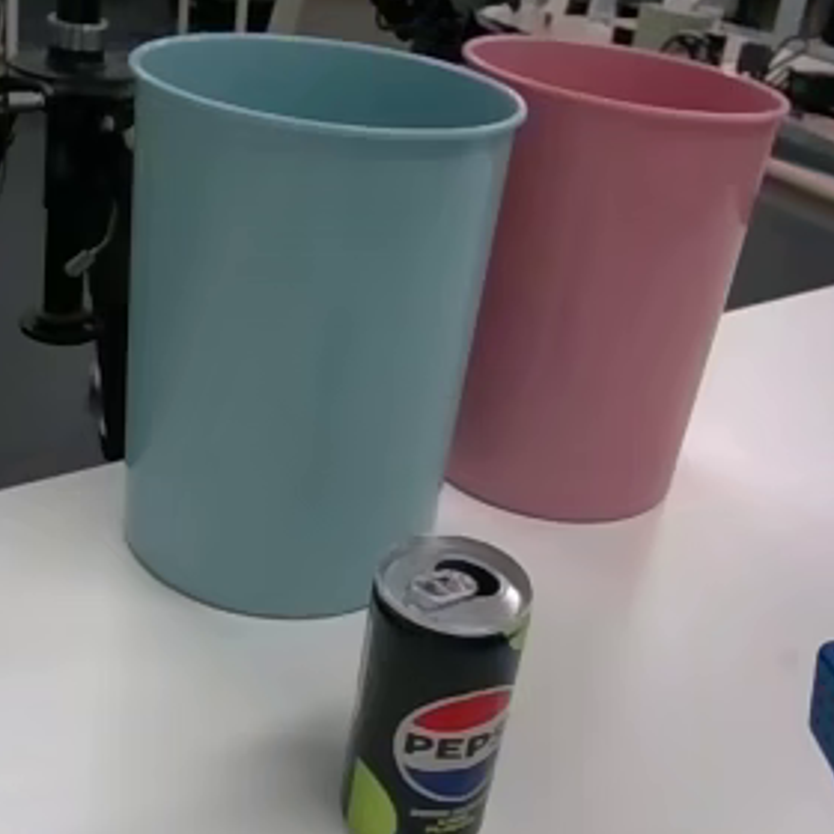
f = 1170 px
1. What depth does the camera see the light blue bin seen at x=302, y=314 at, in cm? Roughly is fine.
about 45 centimeters
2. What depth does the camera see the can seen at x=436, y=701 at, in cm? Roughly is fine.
about 37 centimeters
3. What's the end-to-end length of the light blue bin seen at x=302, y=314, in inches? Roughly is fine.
about 11 inches
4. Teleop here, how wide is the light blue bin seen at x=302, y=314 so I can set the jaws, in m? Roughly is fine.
about 0.15 meters
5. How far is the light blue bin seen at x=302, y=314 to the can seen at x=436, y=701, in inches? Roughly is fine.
about 6 inches
